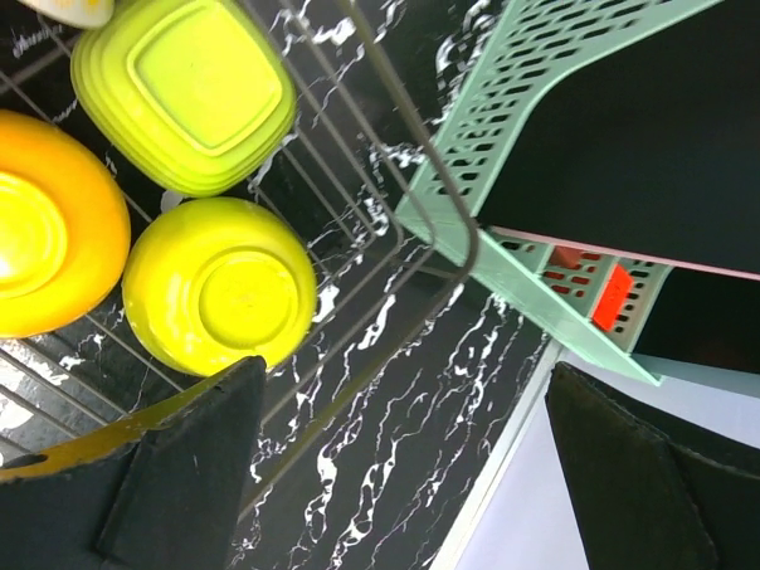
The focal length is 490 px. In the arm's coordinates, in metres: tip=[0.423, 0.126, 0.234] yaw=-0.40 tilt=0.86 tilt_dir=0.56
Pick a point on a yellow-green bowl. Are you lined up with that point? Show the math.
Yellow-green bowl: at (219, 279)
Where the gripper would land if it went straight down: (255, 299)
Offset right in the picture ≈ -0.018 m
Offset up in the picture ≈ 0.012 m
Picture right, in the arm's axes = (cos(yaw), sin(yaw)) = (cos(-0.40), sin(-0.40)) = (0.921, -0.389)
Picture up, in the arm's axes = (-sin(yaw), cos(yaw)) = (0.389, 0.921)
Move = offset right × picture right + offset up × picture up = -0.018 × (0.921, -0.389) + 0.012 × (0.389, 0.921) = (-0.012, 0.018) m
Goal = tip + move = (0.423, 0.126) + (-0.012, 0.018) = (0.411, 0.144) m
Distance to move = √((-0.012)² + 0.018²) = 0.022 m
Lined up (within 0.02 m)? 0.022 ≥ 0.02, so no
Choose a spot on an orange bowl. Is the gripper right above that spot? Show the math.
Orange bowl: at (66, 232)
Where the gripper would land if it went straight down: (255, 299)
Offset right in the picture ≈ -0.082 m
Offset up in the picture ≈ 0.040 m
Picture right, in the arm's axes = (cos(yaw), sin(yaw)) = (cos(-0.40), sin(-0.40)) = (0.921, -0.389)
Picture up, in the arm's axes = (-sin(yaw), cos(yaw)) = (0.389, 0.921)
Move = offset right × picture right + offset up × picture up = -0.082 × (0.921, -0.389) + 0.040 × (0.389, 0.921) = (-0.060, 0.069) m
Goal = tip + move = (0.423, 0.126) + (-0.060, 0.069) = (0.363, 0.195) m
Distance to move = √((-0.060)² + 0.069²) = 0.091 m
Lined up (within 0.02 m)? 0.091 ≥ 0.02, so no
